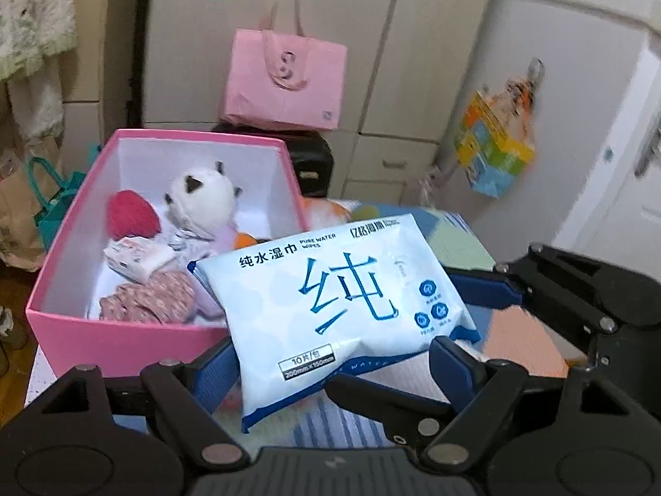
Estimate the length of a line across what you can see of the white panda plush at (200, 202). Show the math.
Real span ≈ 7.9 cm
Endpoints: (174, 222), (230, 181)
Apparent span = √((230 - 174)² + (222 - 181)²) = 69 px
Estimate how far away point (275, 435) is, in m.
0.277
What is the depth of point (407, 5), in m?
0.996
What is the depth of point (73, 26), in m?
0.737
